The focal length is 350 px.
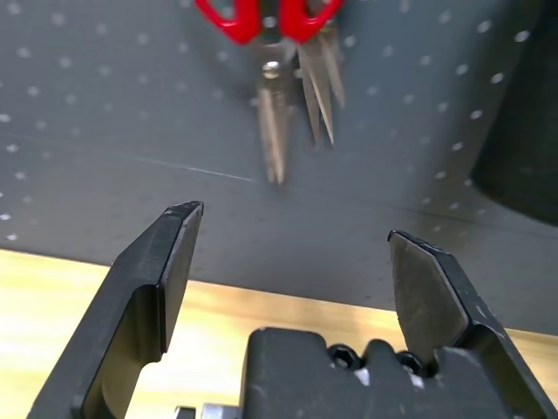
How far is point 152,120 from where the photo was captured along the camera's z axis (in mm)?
232

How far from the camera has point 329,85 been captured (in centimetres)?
21.3

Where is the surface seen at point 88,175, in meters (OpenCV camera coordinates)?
(-0.141, -0.027, 0.257)

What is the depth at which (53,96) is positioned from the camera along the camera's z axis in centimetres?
22.1

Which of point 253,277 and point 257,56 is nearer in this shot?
point 257,56

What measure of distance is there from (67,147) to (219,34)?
0.136m

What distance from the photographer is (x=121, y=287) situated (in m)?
0.076

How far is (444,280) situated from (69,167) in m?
0.262

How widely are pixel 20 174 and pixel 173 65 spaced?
0.150 meters

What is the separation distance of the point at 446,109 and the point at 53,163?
279 mm

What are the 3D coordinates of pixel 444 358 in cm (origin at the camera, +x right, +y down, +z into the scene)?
(3.2, 2.8, 6.5)

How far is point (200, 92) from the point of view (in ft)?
0.721

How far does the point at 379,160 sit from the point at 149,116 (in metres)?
0.163

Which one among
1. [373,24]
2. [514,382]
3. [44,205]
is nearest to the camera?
[514,382]

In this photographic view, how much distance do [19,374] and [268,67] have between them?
274mm

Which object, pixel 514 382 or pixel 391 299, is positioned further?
pixel 391 299

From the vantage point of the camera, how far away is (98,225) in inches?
11.35

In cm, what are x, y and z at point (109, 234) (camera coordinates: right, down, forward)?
(-14.3, 2.0, 29.4)

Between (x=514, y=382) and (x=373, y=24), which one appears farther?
(x=373, y=24)

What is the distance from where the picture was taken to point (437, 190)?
0.267m

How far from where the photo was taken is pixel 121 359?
6.9 cm

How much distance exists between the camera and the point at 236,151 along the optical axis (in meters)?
0.245

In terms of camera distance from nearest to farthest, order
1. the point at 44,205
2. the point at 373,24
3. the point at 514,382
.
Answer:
the point at 514,382 < the point at 373,24 < the point at 44,205
